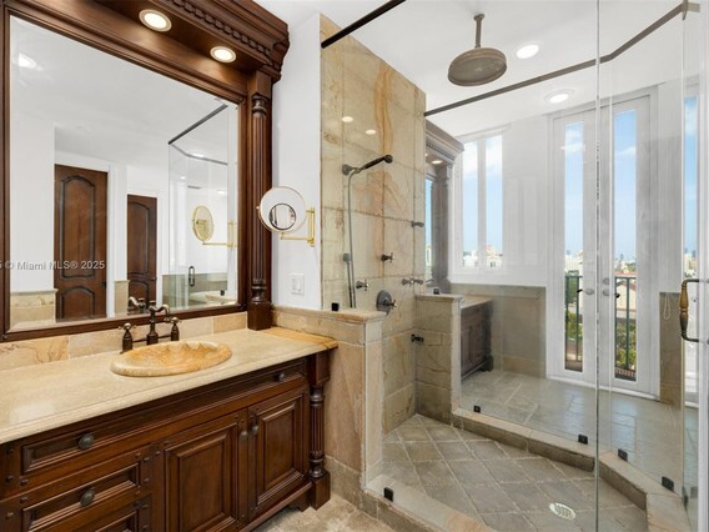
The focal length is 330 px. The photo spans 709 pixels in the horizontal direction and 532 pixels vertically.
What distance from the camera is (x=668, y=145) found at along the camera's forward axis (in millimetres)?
1590

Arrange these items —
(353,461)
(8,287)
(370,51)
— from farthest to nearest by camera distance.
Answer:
1. (370,51)
2. (353,461)
3. (8,287)

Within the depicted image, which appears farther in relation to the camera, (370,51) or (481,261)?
(481,261)

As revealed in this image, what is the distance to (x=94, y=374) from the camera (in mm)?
1231

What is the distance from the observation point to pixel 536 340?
2.60 m

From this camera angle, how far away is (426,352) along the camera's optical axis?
8.31 ft

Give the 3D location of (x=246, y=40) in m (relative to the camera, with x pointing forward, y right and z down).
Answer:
(1.81, -0.60, -1.25)

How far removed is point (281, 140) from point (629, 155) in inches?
77.2

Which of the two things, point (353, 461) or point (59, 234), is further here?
point (353, 461)

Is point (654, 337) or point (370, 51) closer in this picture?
point (654, 337)

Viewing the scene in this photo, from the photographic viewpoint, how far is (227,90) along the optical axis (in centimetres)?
197

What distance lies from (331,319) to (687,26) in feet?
6.41

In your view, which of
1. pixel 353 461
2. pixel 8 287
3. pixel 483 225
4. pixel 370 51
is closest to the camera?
pixel 8 287

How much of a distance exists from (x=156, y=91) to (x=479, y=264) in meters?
2.40

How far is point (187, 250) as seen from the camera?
72.9 inches

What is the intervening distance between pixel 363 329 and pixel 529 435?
54.9 inches

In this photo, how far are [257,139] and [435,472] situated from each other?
2240 mm

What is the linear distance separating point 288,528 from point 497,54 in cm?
297

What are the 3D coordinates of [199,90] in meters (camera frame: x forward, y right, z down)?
(1.87, -0.89, -1.01)

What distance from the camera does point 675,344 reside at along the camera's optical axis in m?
1.58

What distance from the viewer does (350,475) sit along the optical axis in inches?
67.8

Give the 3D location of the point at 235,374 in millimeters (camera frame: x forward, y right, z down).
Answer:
(1314, -480, 433)

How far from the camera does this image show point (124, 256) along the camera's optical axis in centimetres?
160
